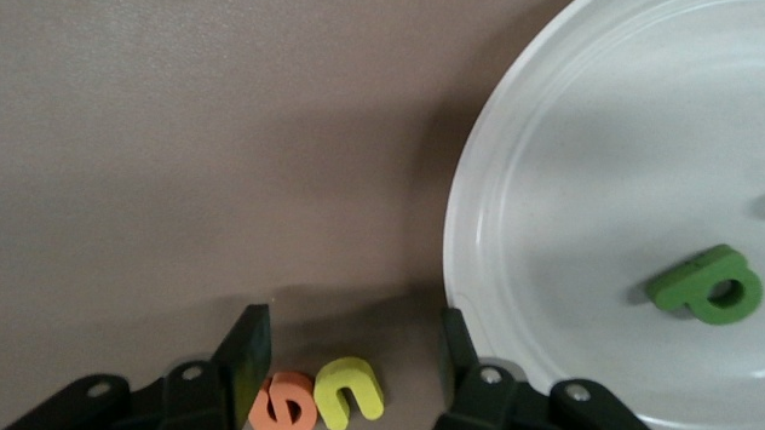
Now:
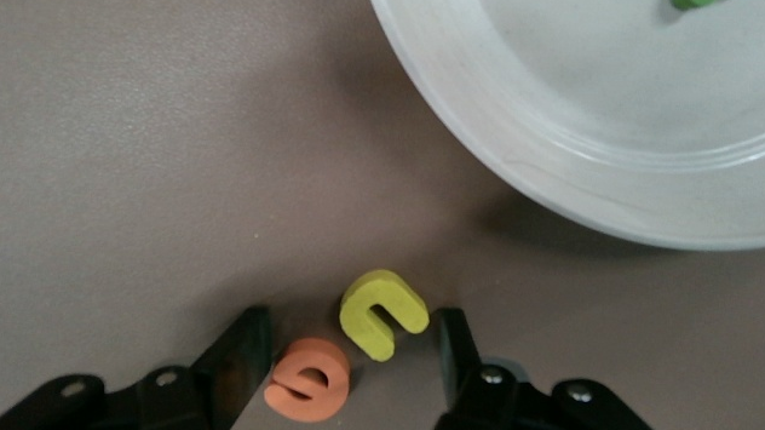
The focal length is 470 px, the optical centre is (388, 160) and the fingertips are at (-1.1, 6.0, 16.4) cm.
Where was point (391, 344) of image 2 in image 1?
[346, 421]
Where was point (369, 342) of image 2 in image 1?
[331, 414]
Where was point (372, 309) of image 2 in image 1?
[342, 390]
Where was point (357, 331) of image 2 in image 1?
[324, 404]
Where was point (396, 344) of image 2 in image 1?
[350, 423]
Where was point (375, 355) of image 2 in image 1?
[331, 426]
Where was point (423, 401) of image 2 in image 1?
out of view
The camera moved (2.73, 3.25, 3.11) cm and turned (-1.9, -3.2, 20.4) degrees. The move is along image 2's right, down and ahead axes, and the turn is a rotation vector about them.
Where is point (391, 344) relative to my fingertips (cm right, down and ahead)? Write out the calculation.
Same point in image 1: (346, 421)
Lens distortion: small
Corrected for the turn = (346, 421) rotated by (1.9, 3.2, -20.4) degrees = (462, 395)
Shift in x = 462 − 391 = 71 px
Pixels from centre = 462 − 388 = 74 px
Depth = (focal length × move right − pixels from centre × move ahead) ÷ shift = (470 × 2.73 − 74 × 3.11) ÷ 71 = (1283.1 − 230.14) ÷ 71 = 1052.96 ÷ 71 = 14.8 cm
Right of the camera = (x − centre x) × depth ÷ focal length = (391 − 388) × 14.8 ÷ 470 = 0.1 cm
Down from the camera = (y − centre y) × depth ÷ focal length = (344 − 160) × 14.8 ÷ 470 = 5.8 cm
From the fingertips = (right, down, depth) − fingertips = (0.1, 5.8, 14.8) − (-1.1, 6.0, 16.4) = (1.2, -0.2, -1.6) cm
If I closed now, would that point be between the fingertips? yes
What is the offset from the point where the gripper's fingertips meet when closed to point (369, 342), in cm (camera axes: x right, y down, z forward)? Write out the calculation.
Same point in image 1: (331, 414)
Lens distortion: small
Corrected for the turn = (331, 414) rotated by (1.9, 3.2, -20.4) degrees = (445, 394)
Shift in x = 445 − 369 = 76 px
Pixels from centre = 445 − 388 = 57 px
Depth = (focal length × move right − pixels from centre × move ahead) ÷ shift = (470 × 2.73 − 57 × 3.11) ÷ 76 = (1283.1 − 177.27) ÷ 76 = 1105.83 ÷ 76 = 14.6 cm
Right of the camera = (x − centre x) × depth ÷ focal length = (369 − 388) × 14.6 ÷ 470 = -0.6 cm
Down from the camera = (y − centre y) × depth ÷ focal length = (342 − 160) × 14.6 ÷ 470 = 5.7 cm
From the fingertips = (right, down, depth) − fingertips = (-0.6, 5.7, 14.6) − (-1.1, 6.0, 16.4) = (0.5, -0.3, -1.8) cm
If I closed now, would that point be between the fingertips? yes
